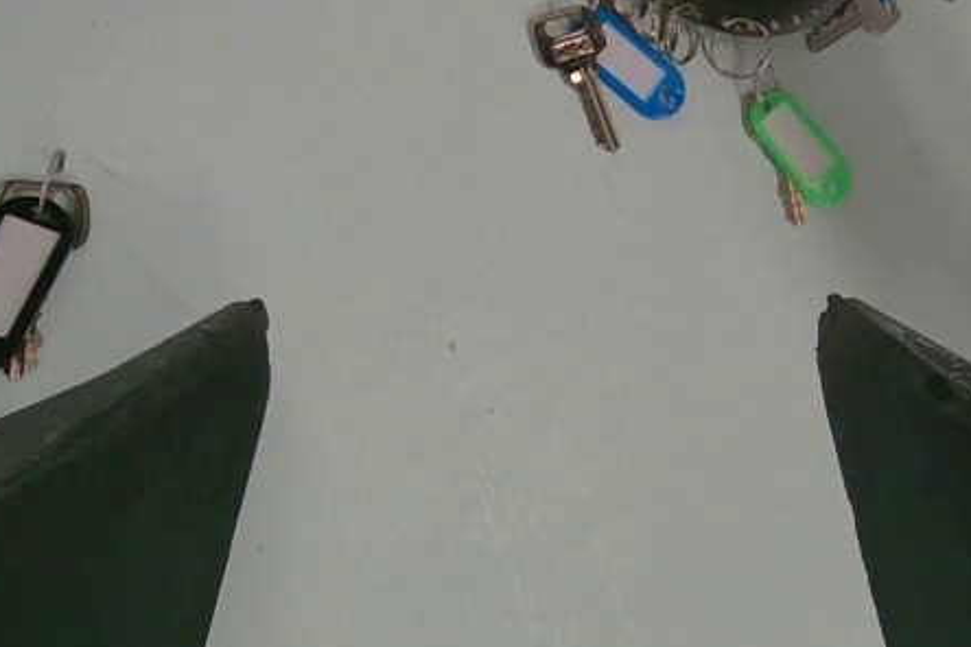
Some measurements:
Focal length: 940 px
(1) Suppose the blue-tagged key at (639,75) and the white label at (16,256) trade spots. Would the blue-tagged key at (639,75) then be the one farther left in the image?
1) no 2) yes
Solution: 2)
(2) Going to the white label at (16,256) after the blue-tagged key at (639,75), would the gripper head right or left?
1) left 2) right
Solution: 1)
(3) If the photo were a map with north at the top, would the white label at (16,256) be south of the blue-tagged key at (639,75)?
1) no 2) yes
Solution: 2)
